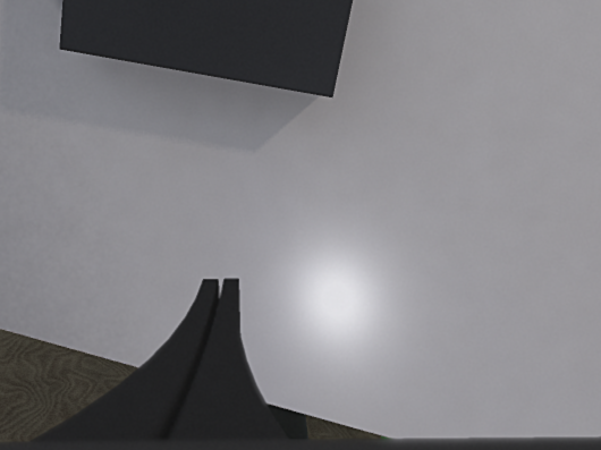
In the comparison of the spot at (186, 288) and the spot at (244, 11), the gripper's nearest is the spot at (244, 11).
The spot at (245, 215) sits 12.7 cm from the gripper's fingertips.
